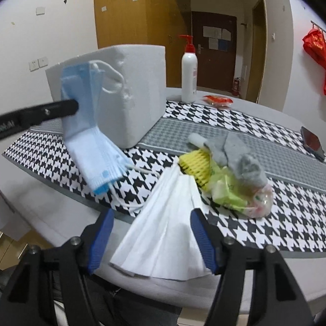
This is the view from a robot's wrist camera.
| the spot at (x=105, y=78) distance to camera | 0.17 metres |
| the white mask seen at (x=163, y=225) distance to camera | 0.14 metres |
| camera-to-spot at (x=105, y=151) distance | 0.15 metres |
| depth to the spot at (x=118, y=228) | 0.14 metres |
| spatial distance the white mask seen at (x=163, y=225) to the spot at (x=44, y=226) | 0.15 metres |
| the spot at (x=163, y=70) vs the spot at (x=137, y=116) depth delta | 0.05 metres |
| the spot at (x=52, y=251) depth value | 0.06 metres |
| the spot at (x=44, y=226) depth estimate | 0.14 metres |
